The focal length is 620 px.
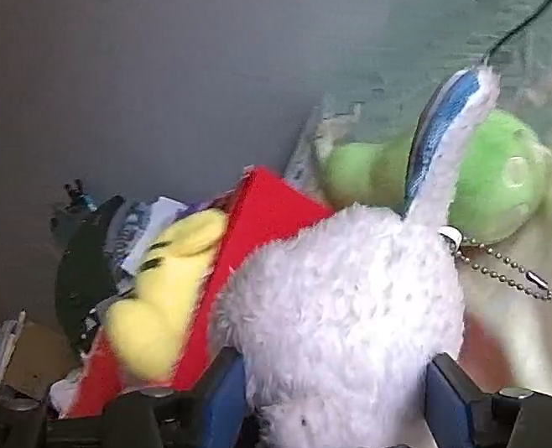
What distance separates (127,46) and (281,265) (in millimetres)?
828

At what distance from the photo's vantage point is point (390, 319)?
128 millimetres

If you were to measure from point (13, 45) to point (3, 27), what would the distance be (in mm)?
41

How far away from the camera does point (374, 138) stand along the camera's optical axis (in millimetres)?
584

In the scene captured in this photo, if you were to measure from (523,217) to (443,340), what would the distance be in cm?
19.4

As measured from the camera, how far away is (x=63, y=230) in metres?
1.35

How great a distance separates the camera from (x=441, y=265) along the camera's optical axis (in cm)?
14.0

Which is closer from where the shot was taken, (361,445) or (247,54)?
(361,445)

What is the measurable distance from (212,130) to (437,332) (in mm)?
883

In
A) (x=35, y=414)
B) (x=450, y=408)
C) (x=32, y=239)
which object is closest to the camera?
(x=35, y=414)

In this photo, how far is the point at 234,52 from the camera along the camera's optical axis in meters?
0.83

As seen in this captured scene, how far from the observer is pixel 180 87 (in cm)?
92.7

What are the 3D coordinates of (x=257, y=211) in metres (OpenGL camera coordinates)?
(-0.010, 0.007, -0.337)

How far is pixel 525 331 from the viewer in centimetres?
27.2

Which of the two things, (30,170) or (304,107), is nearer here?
(304,107)

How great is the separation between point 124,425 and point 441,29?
0.57 meters

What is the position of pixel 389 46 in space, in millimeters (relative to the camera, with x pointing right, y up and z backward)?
(127, 202, -688)

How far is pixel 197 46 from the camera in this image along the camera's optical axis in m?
0.85

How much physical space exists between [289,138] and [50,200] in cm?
67.4

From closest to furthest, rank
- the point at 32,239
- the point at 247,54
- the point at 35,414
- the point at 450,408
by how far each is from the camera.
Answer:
1. the point at 35,414
2. the point at 450,408
3. the point at 247,54
4. the point at 32,239

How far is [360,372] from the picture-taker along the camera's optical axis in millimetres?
124

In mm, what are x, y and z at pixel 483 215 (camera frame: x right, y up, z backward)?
(100, 4, -292)

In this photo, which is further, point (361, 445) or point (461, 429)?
point (361, 445)
